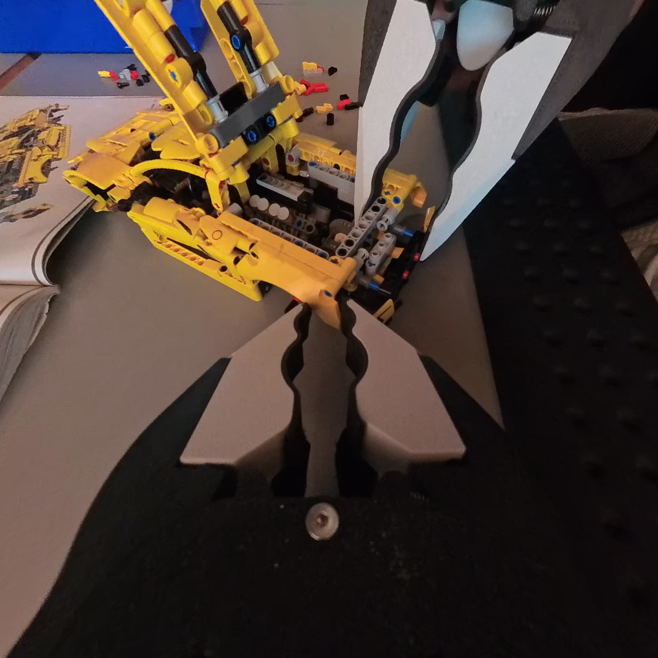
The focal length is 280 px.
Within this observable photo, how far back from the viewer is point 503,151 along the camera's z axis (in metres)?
0.13

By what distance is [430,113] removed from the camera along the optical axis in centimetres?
29.2

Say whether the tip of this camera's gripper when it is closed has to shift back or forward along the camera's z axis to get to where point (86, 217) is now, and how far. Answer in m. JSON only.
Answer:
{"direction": "forward", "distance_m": 0.077}

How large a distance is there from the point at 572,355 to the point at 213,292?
0.23 meters

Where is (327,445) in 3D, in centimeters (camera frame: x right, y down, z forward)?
(-0.1, 6.4, 15.1)

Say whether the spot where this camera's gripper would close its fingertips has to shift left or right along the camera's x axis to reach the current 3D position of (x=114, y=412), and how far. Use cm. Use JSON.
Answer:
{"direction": "left", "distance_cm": 12.4}

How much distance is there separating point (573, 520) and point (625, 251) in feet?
0.56

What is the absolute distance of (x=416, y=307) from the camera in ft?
0.62

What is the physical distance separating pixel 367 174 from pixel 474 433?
147 mm

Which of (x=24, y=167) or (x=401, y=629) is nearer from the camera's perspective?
(x=401, y=629)

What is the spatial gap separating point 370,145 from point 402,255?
0.06m

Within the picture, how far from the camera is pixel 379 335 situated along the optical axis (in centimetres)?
10.6

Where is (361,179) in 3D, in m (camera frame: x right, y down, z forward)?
(0.019, -0.088, 0.162)

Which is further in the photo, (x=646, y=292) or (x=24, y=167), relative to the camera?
(x=24, y=167)

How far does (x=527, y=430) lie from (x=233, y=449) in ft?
0.48

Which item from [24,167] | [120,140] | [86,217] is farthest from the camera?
[24,167]

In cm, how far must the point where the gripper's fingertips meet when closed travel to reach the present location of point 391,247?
5.8

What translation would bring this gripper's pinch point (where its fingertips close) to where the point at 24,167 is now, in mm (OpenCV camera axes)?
(-276, -132, 97)

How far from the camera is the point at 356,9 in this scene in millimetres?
417

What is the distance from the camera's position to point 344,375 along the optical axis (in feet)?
0.55

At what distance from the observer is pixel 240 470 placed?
6.3 centimetres

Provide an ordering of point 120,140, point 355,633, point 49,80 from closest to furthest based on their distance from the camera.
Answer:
1. point 355,633
2. point 120,140
3. point 49,80

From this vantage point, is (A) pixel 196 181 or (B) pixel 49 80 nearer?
(A) pixel 196 181

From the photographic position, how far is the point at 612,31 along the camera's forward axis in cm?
10.2

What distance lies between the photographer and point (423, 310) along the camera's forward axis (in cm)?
18.8

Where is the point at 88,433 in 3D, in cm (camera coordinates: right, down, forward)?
(-13.5, 5.9, 15.5)

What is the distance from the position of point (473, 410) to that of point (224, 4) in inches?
7.80
